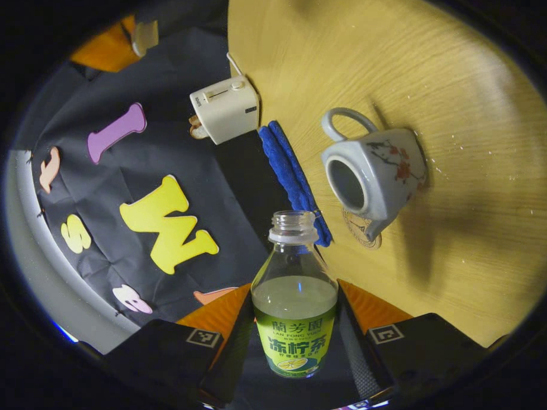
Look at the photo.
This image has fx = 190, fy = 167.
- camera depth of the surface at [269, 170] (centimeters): 58
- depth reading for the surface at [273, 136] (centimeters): 36
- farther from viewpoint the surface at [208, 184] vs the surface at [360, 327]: surface at [208, 184]
